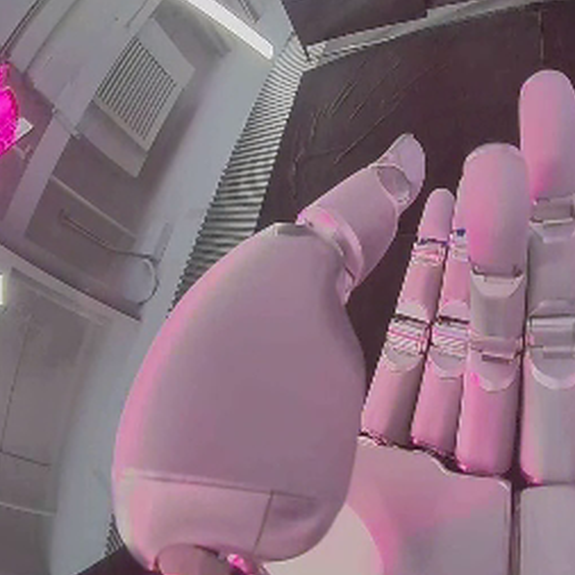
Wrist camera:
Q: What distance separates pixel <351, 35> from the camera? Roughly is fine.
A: 1.3 metres.
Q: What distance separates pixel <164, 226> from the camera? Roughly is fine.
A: 1.7 metres.
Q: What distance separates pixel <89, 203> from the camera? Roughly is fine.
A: 1.6 metres.
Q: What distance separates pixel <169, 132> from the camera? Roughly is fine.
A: 1.9 metres.
